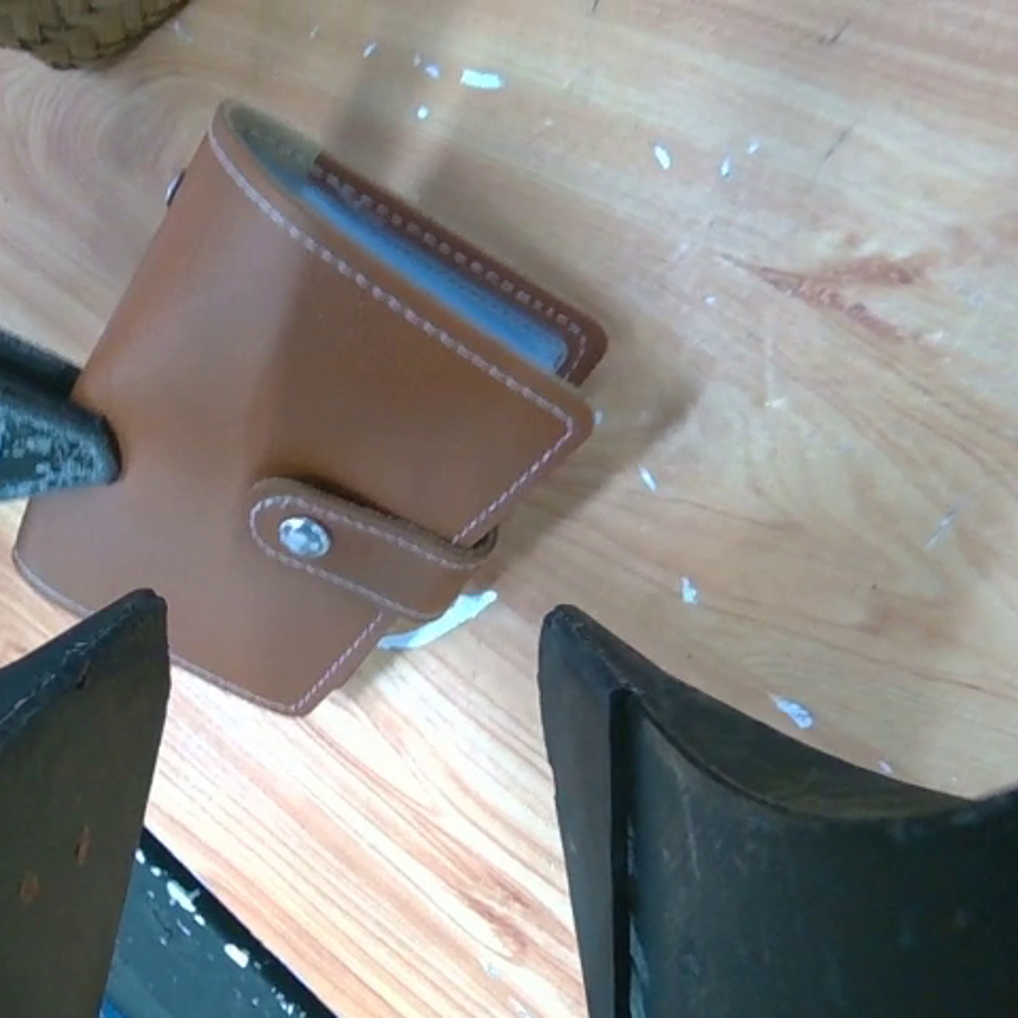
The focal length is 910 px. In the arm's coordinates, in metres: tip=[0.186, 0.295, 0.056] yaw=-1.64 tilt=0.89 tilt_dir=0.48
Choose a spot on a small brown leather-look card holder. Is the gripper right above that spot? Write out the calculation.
Small brown leather-look card holder: pixel (331, 380)
Spot straight below the gripper: (418, 587)
Offset right in the image ~ -0.003 m
Offset up in the image ~ 0.038 m
Image right, in the arm's axes = (cos(yaw), sin(yaw)) = (cos(-1.64), sin(-1.64)) = (-0.069, -0.998)
Image up, in the arm's axes = (-sin(yaw), cos(yaw)) = (0.998, -0.069)
Move = offset right * image right + offset up * image up = -0.003 * (-0.069, -0.998) + 0.038 * (0.998, -0.069) = (0.038, 0.000) m
New position = tip + move = (0.186, 0.295) + (0.038, 0.000) = (0.224, 0.295) m
Distance to move = sqrt(0.038**2 + 0.000**2) = 0.038 m
Lined up (within 0.02 m)? 0.038 >= 0.02, so no
